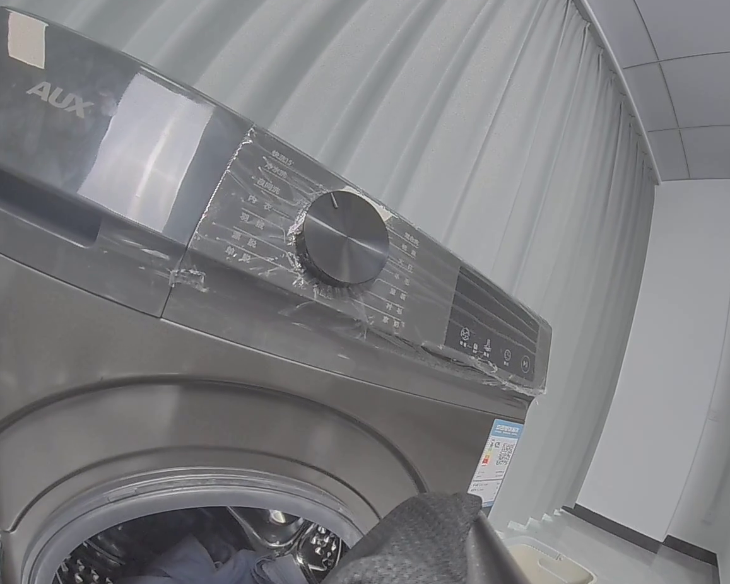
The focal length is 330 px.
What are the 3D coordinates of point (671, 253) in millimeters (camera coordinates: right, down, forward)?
(2289, -381, 1806)

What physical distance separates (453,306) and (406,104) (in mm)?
810

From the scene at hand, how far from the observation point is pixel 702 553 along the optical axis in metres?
0.95

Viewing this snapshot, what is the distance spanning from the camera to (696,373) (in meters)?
1.41

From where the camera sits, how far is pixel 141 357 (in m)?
0.17

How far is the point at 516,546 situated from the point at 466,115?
1.35 meters

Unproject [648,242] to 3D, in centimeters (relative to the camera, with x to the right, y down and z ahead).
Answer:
(220.6, -47.3, 197.9)

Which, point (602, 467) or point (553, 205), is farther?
point (602, 467)

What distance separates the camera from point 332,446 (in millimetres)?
230

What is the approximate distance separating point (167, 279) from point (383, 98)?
2.799 feet

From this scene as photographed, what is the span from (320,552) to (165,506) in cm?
46.5

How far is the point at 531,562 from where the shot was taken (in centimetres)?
64.5

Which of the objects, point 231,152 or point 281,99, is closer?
point 231,152

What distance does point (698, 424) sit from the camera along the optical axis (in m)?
1.29

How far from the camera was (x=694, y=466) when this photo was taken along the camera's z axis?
4.106 feet

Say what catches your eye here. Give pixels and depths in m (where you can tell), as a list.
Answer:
- washing machine [216, 328]: 0.183 m
- garment [405, 563]

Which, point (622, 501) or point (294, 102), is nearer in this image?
point (294, 102)

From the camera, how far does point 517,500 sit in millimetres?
1319
